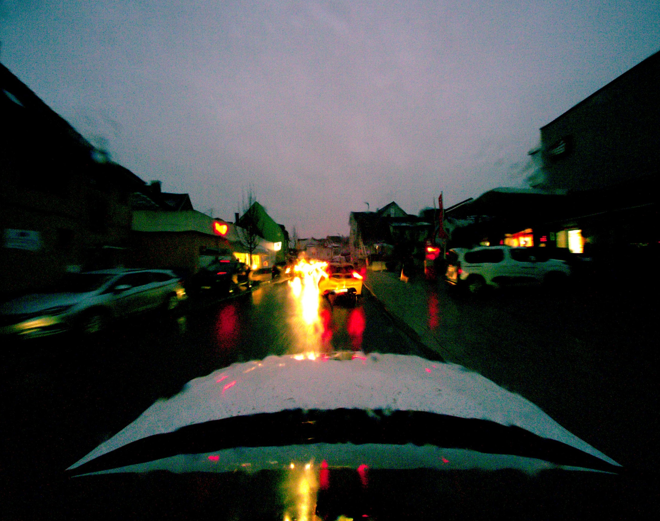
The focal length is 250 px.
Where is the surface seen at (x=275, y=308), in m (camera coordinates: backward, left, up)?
(-7.65, 1.83, -1.50)

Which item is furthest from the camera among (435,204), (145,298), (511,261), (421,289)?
(435,204)

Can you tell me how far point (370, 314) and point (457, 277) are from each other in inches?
198

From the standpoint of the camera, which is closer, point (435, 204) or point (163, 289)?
point (163, 289)

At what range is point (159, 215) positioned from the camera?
16.0m

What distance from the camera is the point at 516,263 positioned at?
9.24 m

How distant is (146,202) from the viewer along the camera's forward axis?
19618mm

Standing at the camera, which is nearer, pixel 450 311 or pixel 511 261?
pixel 450 311

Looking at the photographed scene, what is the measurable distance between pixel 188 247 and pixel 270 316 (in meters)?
12.6

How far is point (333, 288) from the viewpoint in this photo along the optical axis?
8.81 metres

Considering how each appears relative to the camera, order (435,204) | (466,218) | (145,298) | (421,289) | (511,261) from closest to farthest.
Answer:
(145,298) < (511,261) < (421,289) < (435,204) < (466,218)

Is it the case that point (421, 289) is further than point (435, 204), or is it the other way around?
point (435, 204)

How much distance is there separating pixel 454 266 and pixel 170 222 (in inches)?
667

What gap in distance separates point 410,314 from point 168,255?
16278mm

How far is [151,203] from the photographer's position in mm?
20331

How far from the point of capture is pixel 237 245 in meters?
23.2

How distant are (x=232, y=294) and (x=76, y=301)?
6954mm

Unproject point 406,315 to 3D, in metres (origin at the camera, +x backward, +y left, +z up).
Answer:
(-6.43, -1.88, -1.44)

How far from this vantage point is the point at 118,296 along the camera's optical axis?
6.22m

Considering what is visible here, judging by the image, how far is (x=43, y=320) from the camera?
191 inches

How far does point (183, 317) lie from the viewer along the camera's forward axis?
7415 millimetres

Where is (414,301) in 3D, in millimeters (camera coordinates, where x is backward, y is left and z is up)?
(-8333, -2696, -1406)

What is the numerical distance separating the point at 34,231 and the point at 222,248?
1123cm
